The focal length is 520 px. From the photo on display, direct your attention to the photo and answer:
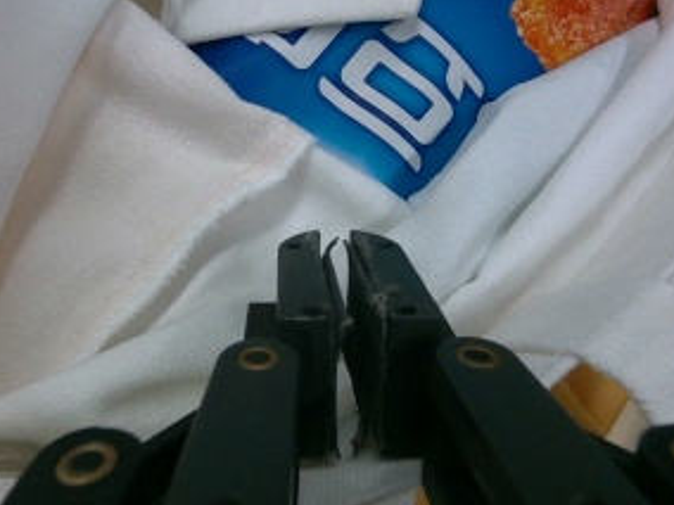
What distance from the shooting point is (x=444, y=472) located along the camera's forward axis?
0.071 meters

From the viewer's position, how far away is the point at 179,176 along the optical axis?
0.126 m

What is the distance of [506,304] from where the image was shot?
0.387 ft

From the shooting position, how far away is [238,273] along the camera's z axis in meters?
0.110

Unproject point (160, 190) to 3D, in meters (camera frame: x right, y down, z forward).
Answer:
(-0.044, -0.015, 0.125)

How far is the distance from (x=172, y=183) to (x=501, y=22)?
0.108 meters

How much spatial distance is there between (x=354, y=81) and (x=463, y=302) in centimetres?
6.9

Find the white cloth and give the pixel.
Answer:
(183,276)

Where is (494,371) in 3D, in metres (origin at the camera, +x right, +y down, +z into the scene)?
(0.020, 0.015, 0.067)

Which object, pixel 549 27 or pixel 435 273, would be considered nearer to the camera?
pixel 435 273

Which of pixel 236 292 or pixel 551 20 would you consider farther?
pixel 551 20

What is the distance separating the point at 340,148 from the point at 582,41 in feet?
0.290

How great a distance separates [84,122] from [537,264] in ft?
0.375

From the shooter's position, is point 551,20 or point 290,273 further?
point 551,20

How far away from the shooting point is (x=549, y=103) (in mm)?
143

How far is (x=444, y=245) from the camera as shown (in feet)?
0.376

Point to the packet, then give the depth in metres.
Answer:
(385, 86), 0.144 metres

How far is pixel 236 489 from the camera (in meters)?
0.049

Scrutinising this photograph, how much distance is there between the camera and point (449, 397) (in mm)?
65
